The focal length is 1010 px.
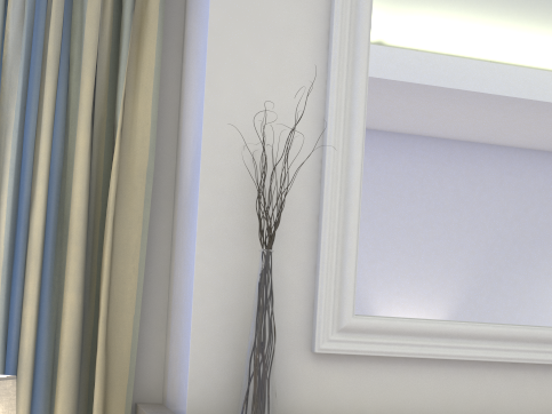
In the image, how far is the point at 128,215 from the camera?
2.33 metres

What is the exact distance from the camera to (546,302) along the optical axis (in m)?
2.19

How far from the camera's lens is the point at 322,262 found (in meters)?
2.06

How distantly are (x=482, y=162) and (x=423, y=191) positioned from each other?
6.0 inches

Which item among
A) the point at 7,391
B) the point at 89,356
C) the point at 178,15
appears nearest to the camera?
the point at 7,391

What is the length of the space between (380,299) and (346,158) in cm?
30

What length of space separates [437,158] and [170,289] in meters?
0.68

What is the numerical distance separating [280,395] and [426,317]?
1.16 feet

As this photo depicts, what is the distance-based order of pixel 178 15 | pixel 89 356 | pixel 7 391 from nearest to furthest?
1. pixel 7 391
2. pixel 89 356
3. pixel 178 15

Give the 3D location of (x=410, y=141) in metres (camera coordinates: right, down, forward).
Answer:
(0.28, -0.14, 2.15)

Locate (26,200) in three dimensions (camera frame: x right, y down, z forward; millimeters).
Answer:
(-545, -10, 2310)

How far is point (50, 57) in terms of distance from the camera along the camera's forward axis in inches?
90.3

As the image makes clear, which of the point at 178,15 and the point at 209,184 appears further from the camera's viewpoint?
the point at 178,15

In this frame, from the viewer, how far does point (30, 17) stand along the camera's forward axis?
7.58 ft

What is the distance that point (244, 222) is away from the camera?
2060mm

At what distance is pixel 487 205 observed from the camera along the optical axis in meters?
2.18

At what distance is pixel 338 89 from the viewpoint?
82.8 inches

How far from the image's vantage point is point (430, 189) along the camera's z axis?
215 cm

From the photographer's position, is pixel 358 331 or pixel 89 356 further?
pixel 89 356

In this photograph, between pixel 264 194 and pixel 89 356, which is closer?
pixel 264 194

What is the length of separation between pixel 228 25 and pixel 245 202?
0.35 metres

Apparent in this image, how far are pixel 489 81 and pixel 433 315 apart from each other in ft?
1.71

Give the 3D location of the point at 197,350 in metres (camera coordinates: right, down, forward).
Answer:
(-0.16, 0.28, 2.01)
